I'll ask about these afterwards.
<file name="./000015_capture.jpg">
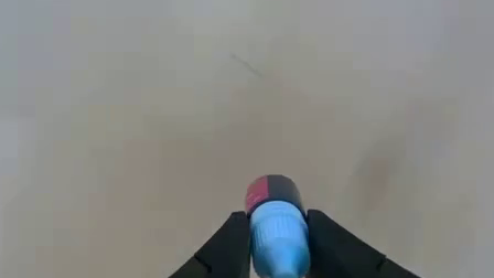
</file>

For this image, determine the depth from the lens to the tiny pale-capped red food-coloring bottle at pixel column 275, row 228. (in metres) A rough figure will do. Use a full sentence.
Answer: The camera sees the tiny pale-capped red food-coloring bottle at pixel column 275, row 228 at a depth of 0.09 m.
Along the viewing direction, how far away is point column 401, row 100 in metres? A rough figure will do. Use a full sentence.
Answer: Point column 401, row 100 lies at roughly 0.15 m from the camera.
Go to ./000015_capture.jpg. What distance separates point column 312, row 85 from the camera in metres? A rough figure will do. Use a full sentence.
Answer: Point column 312, row 85 sits 0.15 m from the camera.
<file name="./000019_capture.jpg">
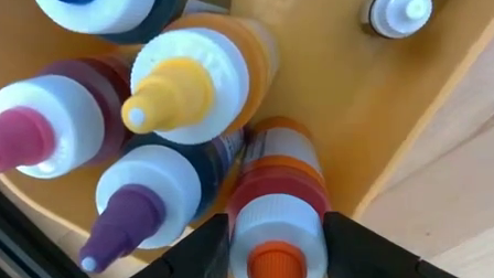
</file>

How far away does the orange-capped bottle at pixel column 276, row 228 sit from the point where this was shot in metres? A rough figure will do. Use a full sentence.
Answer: The range from the camera to the orange-capped bottle at pixel column 276, row 228 is 0.09 m.
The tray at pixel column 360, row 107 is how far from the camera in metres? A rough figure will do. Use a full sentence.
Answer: Measured from the camera, the tray at pixel column 360, row 107 is 0.17 m away.
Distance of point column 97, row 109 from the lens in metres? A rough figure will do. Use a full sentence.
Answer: Looking through the camera, point column 97, row 109 is about 0.10 m away.
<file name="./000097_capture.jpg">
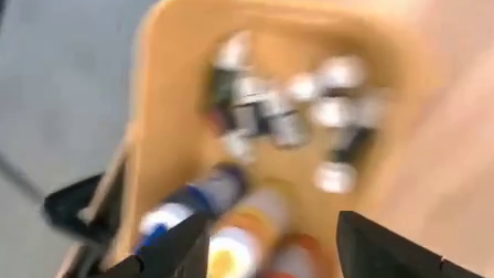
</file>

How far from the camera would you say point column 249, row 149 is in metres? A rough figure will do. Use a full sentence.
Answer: Looking through the camera, point column 249, row 149 is about 0.26 m away.
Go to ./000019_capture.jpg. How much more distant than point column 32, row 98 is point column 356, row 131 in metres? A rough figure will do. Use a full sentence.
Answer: The distance from the camera to point column 356, row 131 exceeds that to point column 32, row 98 by 0.08 m.
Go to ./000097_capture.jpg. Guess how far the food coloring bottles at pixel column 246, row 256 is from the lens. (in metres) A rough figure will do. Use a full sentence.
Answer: The camera is separated from the food coloring bottles at pixel column 246, row 256 by 0.17 m.
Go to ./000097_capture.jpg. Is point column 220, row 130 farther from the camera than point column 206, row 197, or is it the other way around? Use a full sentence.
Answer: Looking at point column 220, row 130 and point column 206, row 197, the one further back is point column 220, row 130.
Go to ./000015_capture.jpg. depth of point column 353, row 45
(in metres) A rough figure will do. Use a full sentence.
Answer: Relative to the camera, point column 353, row 45 sits at a depth of 0.15 m.
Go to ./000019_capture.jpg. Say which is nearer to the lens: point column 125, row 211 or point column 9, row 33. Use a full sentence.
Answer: Of point column 9, row 33 and point column 125, row 211, the one nearer the lens is point column 125, row 211.
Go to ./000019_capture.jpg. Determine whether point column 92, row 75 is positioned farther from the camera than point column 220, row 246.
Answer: Yes
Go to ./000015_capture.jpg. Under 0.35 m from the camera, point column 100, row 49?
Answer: Yes
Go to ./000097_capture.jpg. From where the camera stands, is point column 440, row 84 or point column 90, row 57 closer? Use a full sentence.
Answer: Of point column 440, row 84 and point column 90, row 57, the shallower in depth is point column 440, row 84.
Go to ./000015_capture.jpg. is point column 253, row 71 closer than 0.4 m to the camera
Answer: Yes
